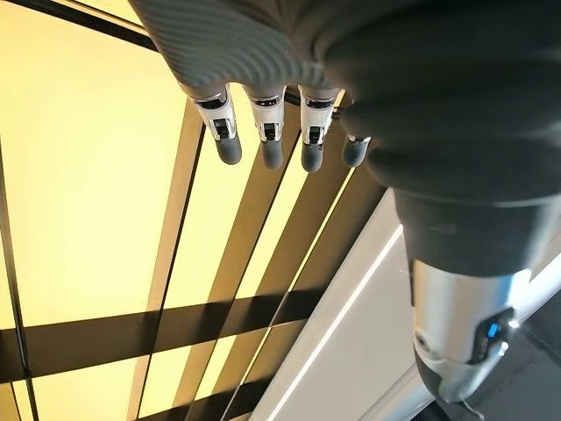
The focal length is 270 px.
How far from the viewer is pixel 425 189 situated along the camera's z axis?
0.064m

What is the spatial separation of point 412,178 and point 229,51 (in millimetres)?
64

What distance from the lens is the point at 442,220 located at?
67 mm

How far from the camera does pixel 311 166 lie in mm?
190

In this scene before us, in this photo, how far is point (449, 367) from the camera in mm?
89

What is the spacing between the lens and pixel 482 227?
0.063 m

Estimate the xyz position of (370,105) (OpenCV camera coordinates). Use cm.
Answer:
(1.9, -2.7, 6.2)

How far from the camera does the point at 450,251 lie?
0.070m

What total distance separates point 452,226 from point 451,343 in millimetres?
42

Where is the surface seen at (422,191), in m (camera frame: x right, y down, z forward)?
(0.032, -0.008, 0.065)

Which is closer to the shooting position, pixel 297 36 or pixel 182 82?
pixel 297 36

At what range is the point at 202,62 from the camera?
0.284ft

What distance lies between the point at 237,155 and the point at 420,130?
123mm

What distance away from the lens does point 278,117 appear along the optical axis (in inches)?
6.10

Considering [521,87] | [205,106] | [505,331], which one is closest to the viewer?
[521,87]

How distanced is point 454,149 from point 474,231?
0.021m

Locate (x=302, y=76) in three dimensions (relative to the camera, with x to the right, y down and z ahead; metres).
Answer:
(0.005, -0.049, 0.090)

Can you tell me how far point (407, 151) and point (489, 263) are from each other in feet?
0.113

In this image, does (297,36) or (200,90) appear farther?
(200,90)

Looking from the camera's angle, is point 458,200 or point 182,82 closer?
point 458,200

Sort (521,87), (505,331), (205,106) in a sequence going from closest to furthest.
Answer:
(521,87)
(505,331)
(205,106)

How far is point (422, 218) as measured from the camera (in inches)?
2.79
